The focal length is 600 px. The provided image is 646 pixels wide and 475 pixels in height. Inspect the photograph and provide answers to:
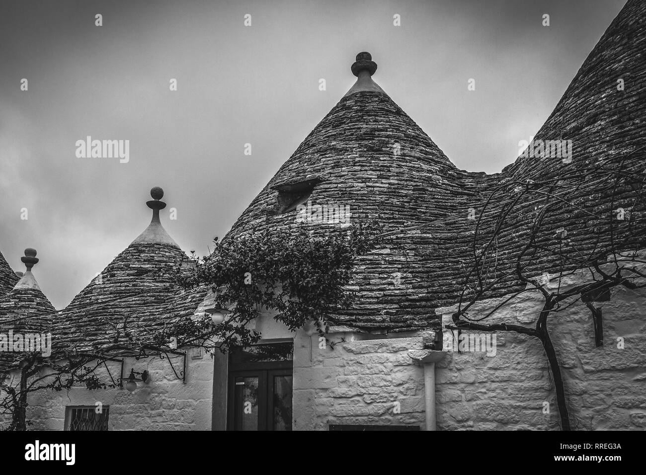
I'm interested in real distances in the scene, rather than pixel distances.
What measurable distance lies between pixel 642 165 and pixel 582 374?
6.72 ft

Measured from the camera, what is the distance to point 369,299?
21.7 feet

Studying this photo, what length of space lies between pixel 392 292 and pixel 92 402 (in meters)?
4.44

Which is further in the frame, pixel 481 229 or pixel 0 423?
pixel 0 423

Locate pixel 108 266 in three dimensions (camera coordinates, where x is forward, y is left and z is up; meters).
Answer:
(10.99, 3.90, -0.52)

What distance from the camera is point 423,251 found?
7273 millimetres

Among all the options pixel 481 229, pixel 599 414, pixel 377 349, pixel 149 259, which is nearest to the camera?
pixel 599 414

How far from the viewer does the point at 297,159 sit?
30.7 ft

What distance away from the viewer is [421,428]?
5.73 m

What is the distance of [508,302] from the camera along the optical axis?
557 centimetres

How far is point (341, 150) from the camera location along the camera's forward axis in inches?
356

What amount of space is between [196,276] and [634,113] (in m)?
5.18

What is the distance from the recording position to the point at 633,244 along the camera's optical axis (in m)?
5.06

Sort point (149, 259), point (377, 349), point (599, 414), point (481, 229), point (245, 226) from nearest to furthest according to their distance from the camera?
point (599, 414) < point (377, 349) < point (481, 229) < point (245, 226) < point (149, 259)

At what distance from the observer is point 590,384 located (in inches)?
198

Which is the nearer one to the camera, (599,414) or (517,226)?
(599,414)

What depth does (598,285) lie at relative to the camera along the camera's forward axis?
484 centimetres

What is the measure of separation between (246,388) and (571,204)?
4294 mm

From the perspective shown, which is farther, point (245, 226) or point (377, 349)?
point (245, 226)

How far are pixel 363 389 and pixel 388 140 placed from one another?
172 inches

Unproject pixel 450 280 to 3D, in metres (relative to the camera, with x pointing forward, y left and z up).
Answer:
(6.68, -1.41, -0.48)

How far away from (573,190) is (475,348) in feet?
6.19

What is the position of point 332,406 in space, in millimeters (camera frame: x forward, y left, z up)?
(6137, -93, -1713)
